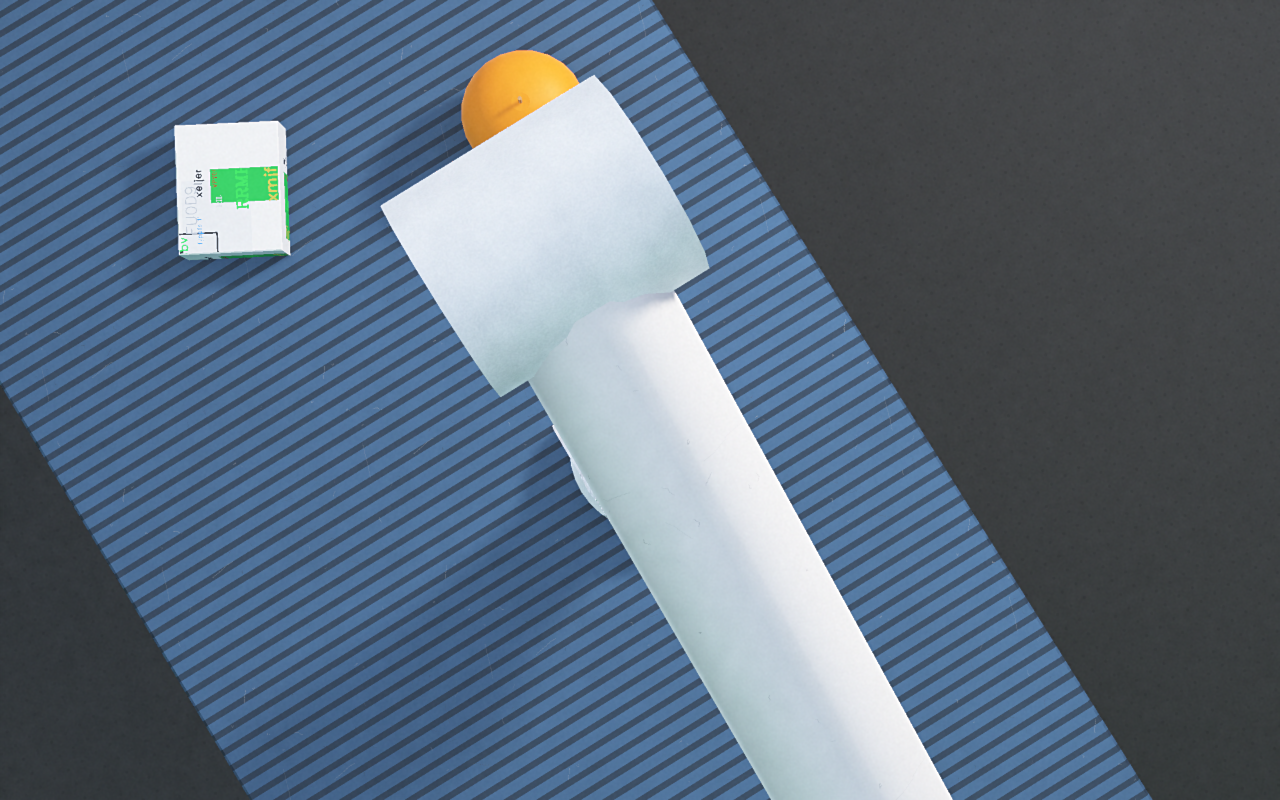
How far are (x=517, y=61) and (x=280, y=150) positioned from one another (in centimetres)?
17.5

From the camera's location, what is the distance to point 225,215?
3.945 feet

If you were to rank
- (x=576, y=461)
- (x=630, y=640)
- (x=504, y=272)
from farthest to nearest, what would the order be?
(x=630, y=640), (x=576, y=461), (x=504, y=272)

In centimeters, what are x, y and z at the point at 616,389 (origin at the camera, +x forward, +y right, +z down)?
(63.1, -0.8, -0.4)

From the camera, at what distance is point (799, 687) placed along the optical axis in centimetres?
66.6

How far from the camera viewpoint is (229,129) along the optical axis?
120.5 cm

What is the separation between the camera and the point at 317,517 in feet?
4.01

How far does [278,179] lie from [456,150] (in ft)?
0.40

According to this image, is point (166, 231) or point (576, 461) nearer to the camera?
point (576, 461)

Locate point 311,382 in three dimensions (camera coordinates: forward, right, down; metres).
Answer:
(1.225, -0.222, -0.012)

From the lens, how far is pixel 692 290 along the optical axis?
1.23m

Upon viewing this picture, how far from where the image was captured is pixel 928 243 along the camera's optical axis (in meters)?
1.89

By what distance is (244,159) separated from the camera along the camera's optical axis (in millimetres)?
1204

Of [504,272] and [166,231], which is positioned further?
[166,231]

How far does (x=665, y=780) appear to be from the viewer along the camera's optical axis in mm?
1212

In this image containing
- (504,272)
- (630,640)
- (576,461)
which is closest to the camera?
(504,272)

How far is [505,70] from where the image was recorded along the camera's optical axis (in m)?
1.16

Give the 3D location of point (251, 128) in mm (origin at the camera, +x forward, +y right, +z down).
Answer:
(1205, -258, -180)

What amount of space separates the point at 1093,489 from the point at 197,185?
1045 mm

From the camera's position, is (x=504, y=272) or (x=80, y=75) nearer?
(x=504, y=272)

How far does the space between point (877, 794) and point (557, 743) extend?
558 millimetres

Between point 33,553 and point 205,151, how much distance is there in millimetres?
818

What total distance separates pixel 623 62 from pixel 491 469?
0.29m
